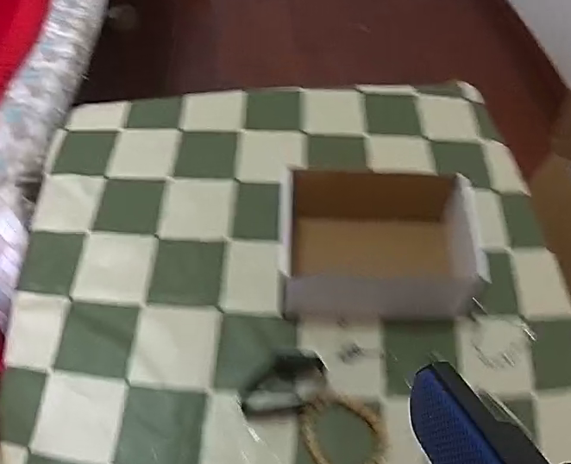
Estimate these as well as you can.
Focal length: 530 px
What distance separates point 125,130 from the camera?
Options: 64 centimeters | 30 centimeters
64 centimeters
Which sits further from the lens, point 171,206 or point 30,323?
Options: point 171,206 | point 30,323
point 171,206
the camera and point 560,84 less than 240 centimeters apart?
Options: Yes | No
Yes
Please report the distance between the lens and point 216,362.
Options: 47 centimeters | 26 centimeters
47 centimeters
